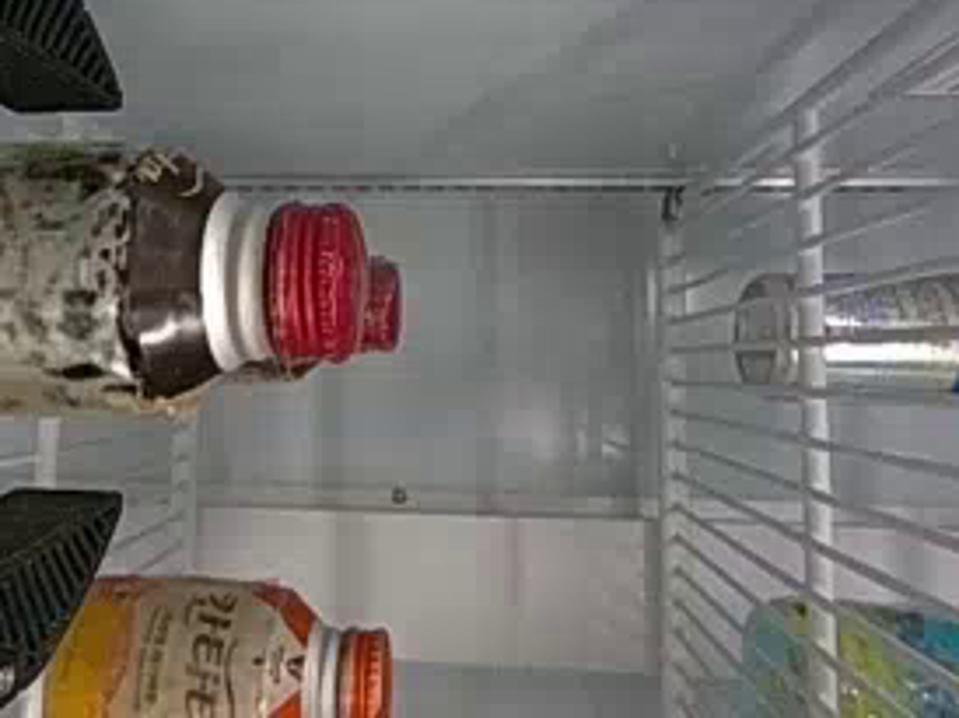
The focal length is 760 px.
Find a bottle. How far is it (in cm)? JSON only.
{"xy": [5, 278], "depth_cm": 15.3}
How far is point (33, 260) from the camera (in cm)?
15.3
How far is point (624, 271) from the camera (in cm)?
45.5
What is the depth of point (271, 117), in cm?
33.0
